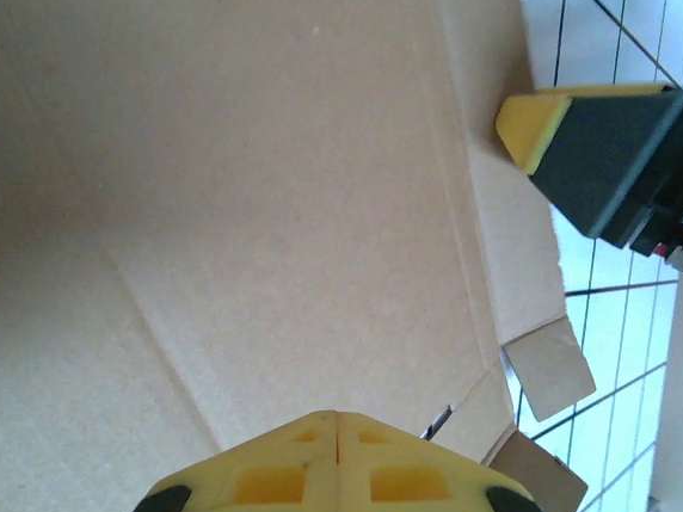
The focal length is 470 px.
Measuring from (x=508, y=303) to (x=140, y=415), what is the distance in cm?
21.5

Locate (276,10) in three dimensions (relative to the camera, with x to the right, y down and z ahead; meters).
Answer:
(-0.021, -0.079, 0.151)

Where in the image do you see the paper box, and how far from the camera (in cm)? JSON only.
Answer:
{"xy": [246, 214], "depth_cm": 15.1}

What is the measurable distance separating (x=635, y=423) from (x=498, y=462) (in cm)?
31.8

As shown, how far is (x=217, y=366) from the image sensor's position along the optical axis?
0.490 ft

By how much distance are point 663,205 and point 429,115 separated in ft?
0.325

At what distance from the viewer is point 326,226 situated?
0.176m

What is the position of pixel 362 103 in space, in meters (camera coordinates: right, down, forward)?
(0.008, -0.059, 0.182)

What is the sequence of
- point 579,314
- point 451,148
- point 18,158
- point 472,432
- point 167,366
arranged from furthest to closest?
point 579,314, point 472,432, point 451,148, point 167,366, point 18,158

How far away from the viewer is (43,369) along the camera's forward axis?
115 millimetres

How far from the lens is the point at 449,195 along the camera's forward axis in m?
0.228

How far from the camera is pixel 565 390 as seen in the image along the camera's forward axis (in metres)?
0.312

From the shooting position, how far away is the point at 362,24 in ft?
0.584

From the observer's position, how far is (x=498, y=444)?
0.291m

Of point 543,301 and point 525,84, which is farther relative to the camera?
point 543,301

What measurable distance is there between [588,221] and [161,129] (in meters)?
0.164

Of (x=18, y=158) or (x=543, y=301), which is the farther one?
(x=543, y=301)

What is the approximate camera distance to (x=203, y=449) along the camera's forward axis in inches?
5.85
